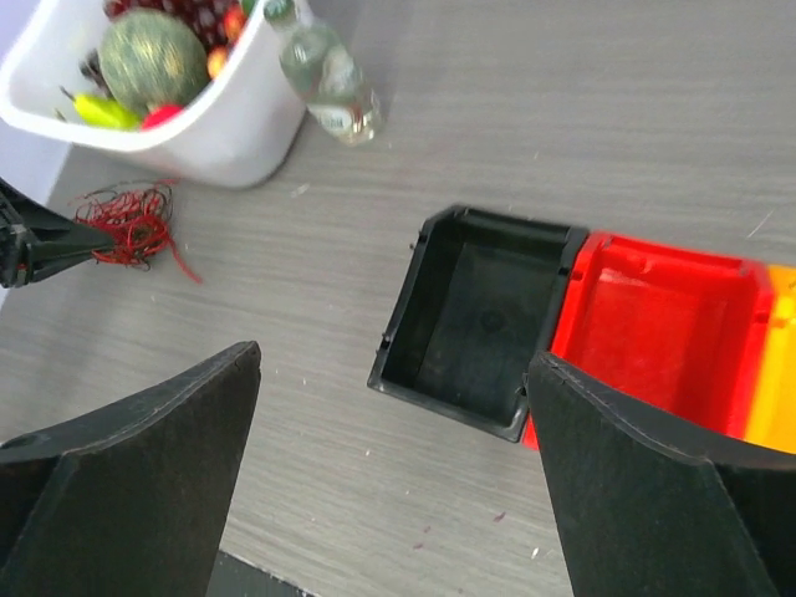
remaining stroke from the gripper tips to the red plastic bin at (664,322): 149 mm
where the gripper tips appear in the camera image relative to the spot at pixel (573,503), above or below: above
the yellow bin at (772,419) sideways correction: right by 220 mm
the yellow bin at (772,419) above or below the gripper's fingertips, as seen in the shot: below
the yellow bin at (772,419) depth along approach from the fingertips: 45 mm
